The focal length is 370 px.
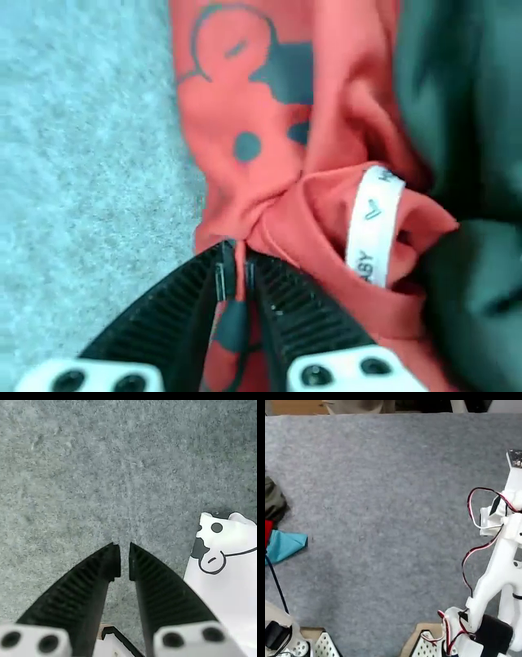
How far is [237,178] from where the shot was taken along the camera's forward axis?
0.130 m

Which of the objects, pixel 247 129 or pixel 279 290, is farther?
pixel 247 129

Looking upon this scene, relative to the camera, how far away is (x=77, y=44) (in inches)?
5.99

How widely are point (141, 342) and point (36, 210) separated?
10.5 cm

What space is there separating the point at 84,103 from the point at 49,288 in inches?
3.21

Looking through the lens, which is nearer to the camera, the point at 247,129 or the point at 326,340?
the point at 326,340

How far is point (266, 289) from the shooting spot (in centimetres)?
10.4

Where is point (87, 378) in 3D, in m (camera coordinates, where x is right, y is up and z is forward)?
(-0.031, -0.035, 0.070)

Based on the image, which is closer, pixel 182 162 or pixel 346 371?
pixel 346 371

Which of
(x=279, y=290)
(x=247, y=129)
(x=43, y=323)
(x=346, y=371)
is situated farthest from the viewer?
(x=43, y=323)

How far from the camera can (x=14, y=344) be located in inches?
6.58

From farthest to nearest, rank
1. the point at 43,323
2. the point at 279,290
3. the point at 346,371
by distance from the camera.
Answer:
1. the point at 43,323
2. the point at 279,290
3. the point at 346,371

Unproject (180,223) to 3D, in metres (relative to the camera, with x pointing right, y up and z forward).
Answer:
(-0.031, -0.013, 0.159)

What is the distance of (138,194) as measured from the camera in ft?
0.520

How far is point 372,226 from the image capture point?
0.349 feet

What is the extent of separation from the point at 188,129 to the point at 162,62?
0.035 m

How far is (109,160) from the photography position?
157 millimetres

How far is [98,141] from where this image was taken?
15.6 cm

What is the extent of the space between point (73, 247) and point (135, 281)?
0.100 ft

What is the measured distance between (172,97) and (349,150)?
0.251 ft

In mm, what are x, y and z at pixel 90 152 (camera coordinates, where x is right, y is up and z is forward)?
(-68, 16, 157)

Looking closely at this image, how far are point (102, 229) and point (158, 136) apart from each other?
47mm

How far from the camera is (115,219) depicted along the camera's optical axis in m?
0.160
